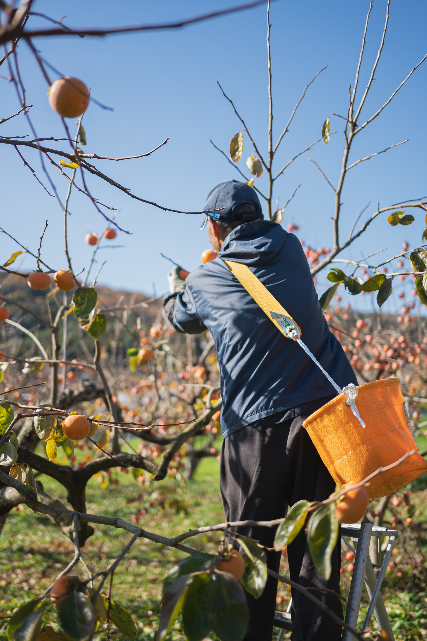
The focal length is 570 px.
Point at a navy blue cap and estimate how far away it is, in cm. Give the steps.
Position in the image: (232, 201)
Edges: (206, 201), (259, 202)
Apparent size = sqrt((259 - 206)**2 + (202 - 201)**2) = 53 px
Real size ~ 19.5 cm
Distance = focal length * real size / apparent size = 570 * 19.5 / 53 = 209.7 cm
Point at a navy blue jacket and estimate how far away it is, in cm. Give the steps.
Position in the image: (255, 335)
Edges: (233, 229), (285, 408)
Apparent size = sqrt((285 - 233)**2 + (408 - 229)**2) = 186 px
Real size ~ 63.2 cm
Distance = focal length * real size / apparent size = 570 * 63.2 / 186 = 193.7 cm
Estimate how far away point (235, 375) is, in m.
1.919
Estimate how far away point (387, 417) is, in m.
1.711
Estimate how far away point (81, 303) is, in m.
2.195
